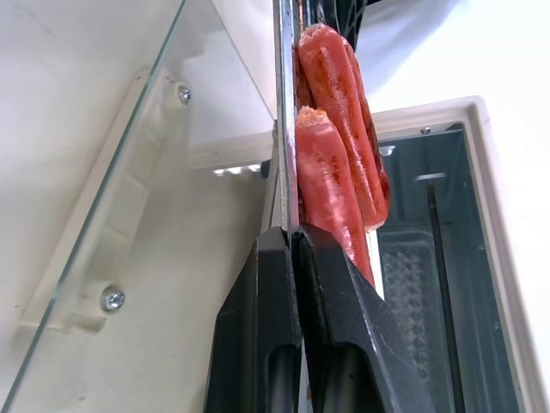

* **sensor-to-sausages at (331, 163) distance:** 10.7 cm.
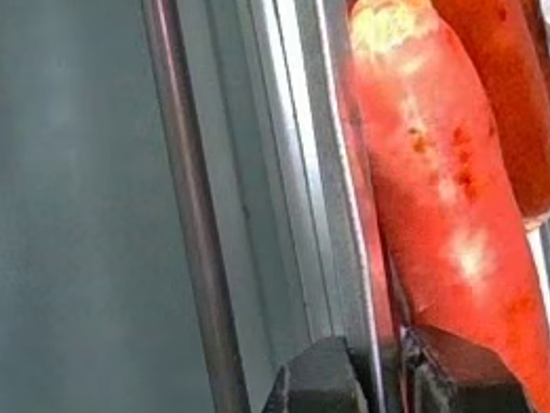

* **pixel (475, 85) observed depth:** 10.0 cm.
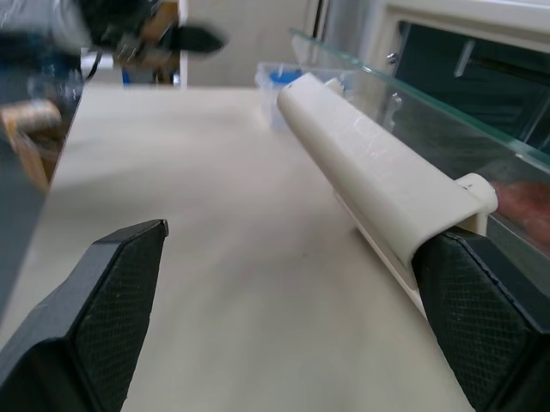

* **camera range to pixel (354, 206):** 11.1 cm.
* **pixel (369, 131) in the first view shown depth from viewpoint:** 14.5 cm.
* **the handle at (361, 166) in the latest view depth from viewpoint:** 10.5 cm.
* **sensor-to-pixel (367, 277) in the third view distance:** 26.5 cm.
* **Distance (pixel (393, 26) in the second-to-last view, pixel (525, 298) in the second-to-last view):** 3.6 cm.
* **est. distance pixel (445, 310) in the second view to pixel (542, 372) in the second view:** 1.6 cm.
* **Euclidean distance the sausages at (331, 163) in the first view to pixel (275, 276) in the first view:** 5.1 cm.
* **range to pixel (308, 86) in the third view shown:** 16.6 cm.
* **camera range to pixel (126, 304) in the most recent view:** 7.2 cm.
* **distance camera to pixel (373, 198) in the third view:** 9.6 cm.
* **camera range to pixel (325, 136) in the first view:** 10.7 cm.
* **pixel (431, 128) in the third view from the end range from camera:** 25.0 cm.
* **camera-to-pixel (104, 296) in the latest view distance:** 6.4 cm.
